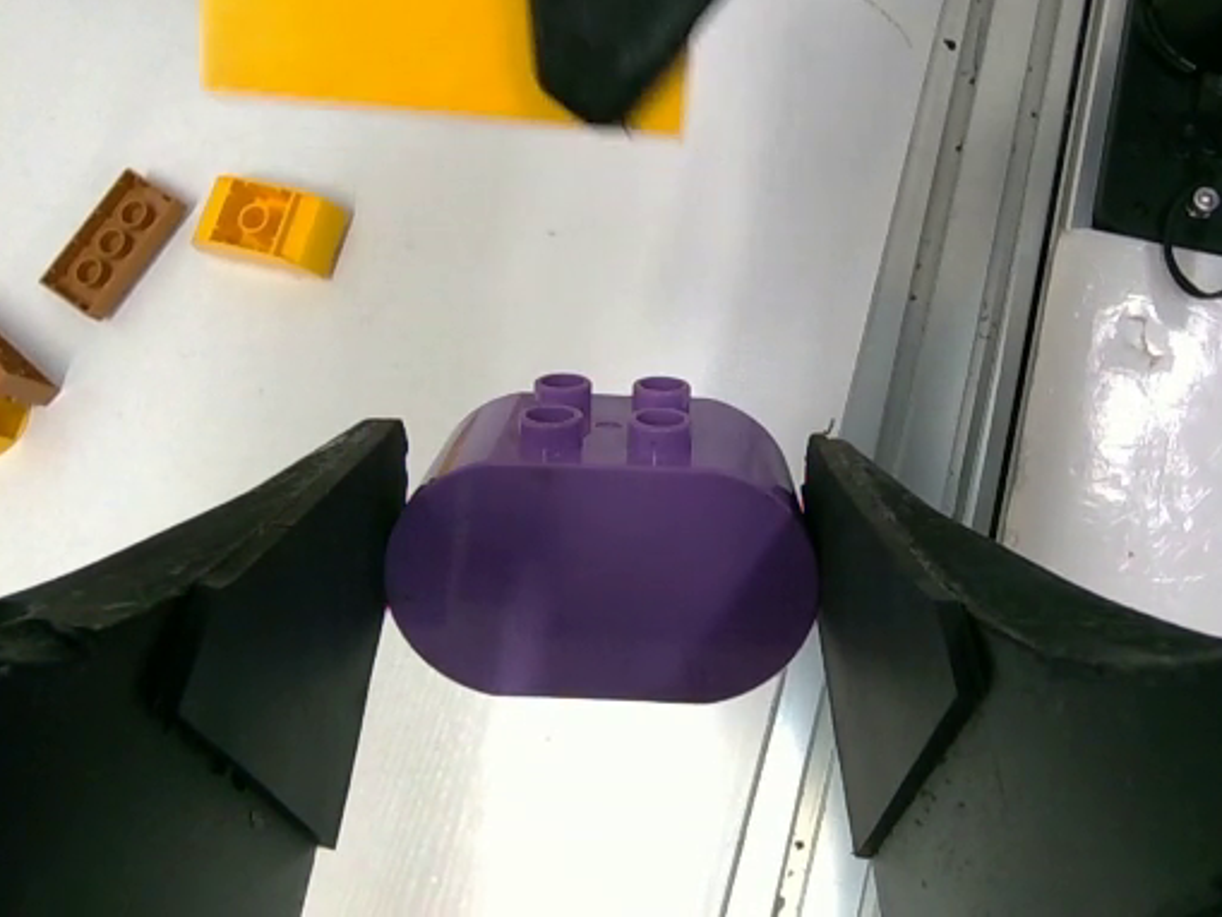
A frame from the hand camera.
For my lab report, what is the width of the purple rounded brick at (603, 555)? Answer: About 6.0 cm across.
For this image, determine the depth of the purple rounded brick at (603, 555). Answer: About 13.6 cm.
